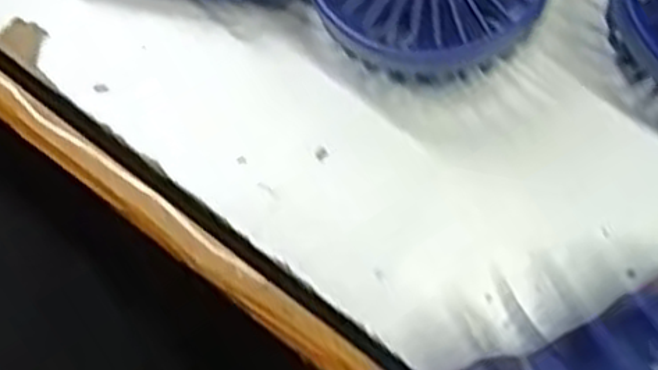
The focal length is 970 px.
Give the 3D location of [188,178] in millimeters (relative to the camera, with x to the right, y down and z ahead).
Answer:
(-49, -2, 353)

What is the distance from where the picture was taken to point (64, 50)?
1.208 feet

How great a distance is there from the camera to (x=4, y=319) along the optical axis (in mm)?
582

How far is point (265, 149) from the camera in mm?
353

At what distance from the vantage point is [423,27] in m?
0.31

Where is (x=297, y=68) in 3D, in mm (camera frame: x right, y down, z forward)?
(-11, -43, 361)

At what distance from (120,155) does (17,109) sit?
56 mm

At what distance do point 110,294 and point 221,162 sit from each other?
0.27 m

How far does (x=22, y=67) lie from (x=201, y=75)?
2.59 inches

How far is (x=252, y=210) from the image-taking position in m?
0.35

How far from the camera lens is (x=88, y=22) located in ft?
1.21

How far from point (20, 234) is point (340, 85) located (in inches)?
11.33

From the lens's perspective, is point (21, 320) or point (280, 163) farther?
point (21, 320)

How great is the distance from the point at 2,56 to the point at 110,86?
0.146ft

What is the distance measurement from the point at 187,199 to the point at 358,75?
7.6cm

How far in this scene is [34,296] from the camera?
23.02 inches

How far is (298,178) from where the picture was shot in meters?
0.35

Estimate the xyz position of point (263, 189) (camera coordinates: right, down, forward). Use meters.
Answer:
(-0.023, 0.002, 0.350)

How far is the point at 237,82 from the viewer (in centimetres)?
36.1

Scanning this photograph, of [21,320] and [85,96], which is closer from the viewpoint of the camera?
[85,96]
